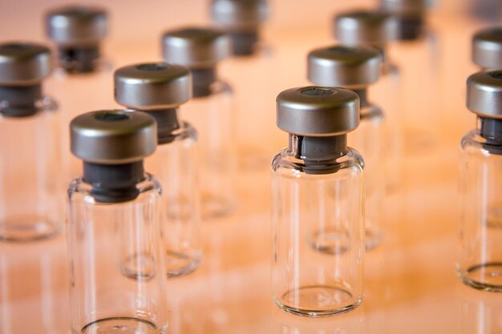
If you measured straight from the vial base at (x=317, y=301) to the metal crimp cap at (x=113, y=136) with a ruler, what would you get, in cm?
around 4.8 cm
